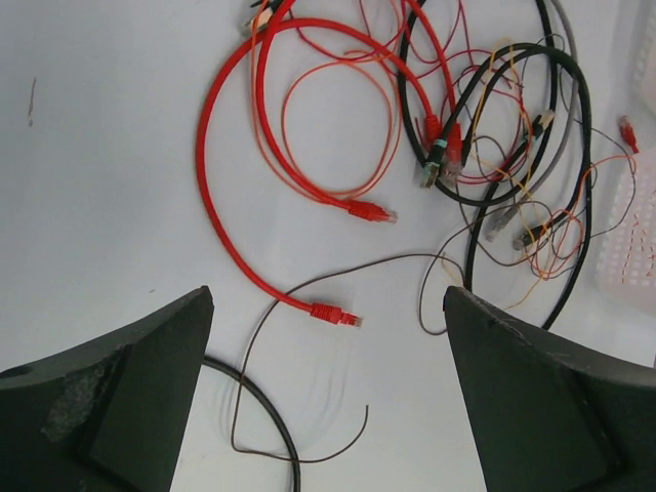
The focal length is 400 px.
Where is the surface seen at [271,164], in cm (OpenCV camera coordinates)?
(-4.3, -6.0, 28.6)

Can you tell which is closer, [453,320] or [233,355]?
[453,320]

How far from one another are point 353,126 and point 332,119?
0.063ft

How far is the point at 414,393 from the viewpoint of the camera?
0.385m

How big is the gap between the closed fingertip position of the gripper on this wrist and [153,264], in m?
0.154

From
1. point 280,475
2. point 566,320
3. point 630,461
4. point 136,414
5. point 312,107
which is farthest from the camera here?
point 566,320

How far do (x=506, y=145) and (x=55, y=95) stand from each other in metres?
0.383

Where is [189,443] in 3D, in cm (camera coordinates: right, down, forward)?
(-10.0, 13.6, 27.9)

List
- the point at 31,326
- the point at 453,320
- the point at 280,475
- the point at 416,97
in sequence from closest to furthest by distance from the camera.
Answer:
the point at 453,320 → the point at 31,326 → the point at 280,475 → the point at 416,97

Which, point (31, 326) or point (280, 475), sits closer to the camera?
point (31, 326)

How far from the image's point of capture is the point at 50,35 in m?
0.215

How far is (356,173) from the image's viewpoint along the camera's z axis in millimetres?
323

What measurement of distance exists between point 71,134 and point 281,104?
0.435 feet

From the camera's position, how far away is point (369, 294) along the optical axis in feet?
1.127

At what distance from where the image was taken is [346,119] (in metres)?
0.313

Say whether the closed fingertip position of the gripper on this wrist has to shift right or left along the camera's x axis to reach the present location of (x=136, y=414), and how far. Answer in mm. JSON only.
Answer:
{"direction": "left", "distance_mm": 43}

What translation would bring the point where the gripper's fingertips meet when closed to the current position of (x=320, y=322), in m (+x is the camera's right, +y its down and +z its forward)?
(-0.007, 0.041, 0.172)

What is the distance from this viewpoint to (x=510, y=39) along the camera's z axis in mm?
396

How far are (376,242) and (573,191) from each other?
0.279 meters

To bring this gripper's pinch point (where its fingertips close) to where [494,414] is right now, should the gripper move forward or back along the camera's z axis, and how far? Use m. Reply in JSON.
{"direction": "back", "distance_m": 0.045}

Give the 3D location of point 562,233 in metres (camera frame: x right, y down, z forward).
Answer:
(0.277, -0.019, 0.478)

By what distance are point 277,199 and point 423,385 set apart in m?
0.235

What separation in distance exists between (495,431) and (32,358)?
9.76 inches

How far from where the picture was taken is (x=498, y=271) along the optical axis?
0.427 m

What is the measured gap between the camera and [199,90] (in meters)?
0.256

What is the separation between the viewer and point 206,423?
284mm
